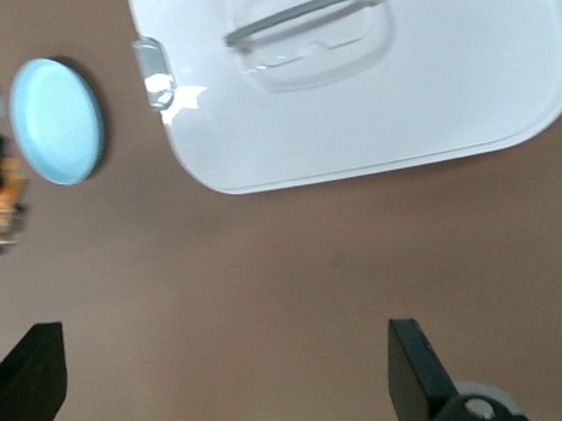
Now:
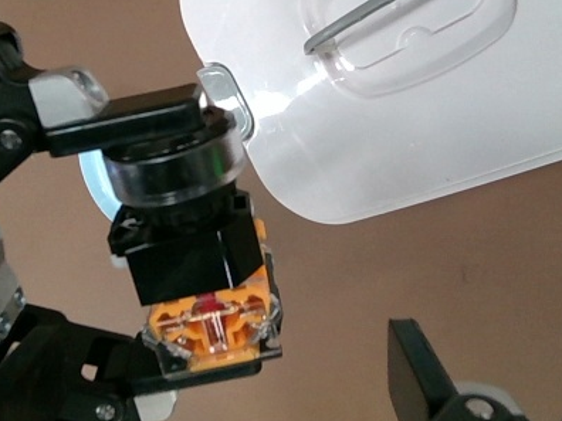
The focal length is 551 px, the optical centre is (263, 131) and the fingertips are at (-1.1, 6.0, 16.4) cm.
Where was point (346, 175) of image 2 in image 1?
[243, 153]
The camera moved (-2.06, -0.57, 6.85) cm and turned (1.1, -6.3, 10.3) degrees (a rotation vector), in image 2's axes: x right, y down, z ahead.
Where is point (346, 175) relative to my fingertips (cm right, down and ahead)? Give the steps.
In image 1: (243, 153)
Lens distortion: small
Without the rotation = (243, 153) rotated by (-1.1, 6.3, -10.3) degrees = (309, 161)
Shift in x = 309 - 346 = -37 px
Pixels from centre = 309 - 263 = 46 px
Depth = (focal length × move right - pixels from centre × move ahead) / shift = (551 × (-2.06) - 46 × 6.85) / (-37) = (-1135.06 - 315.1) / (-37) = -1450.16 / (-37) = 39.2 cm
Right of the camera = (x - centre x) × depth / focal length = (346 - 263) × 39.2 / 551 = 5.9 cm
Down from the camera = (y - centre y) × depth / focal length = (175 - 131) × 39.2 / 551 = 3.1 cm
From the fingertips = (right, down, depth) - fingertips = (5.9, 3.1, 39.2) - (-1.1, 6.0, 16.4) = (7.0, -2.9, 22.8) cm
Between the fingers? no
